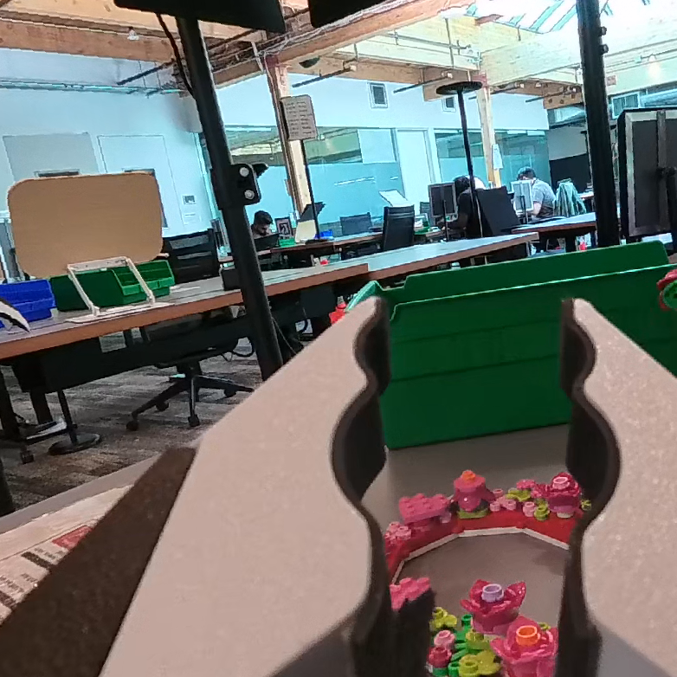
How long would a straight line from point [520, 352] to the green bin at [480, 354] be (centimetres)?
about 2.8 cm

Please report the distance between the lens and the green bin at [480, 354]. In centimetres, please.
about 46.1 cm

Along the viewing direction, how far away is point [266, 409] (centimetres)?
about 10.4 cm

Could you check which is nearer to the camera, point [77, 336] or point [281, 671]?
point [281, 671]

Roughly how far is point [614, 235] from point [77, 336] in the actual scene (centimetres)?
about 120.5 cm

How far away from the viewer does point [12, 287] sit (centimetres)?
about 198.3 cm

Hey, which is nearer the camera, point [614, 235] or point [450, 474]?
point [450, 474]

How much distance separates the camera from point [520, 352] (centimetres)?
about 45.7 cm

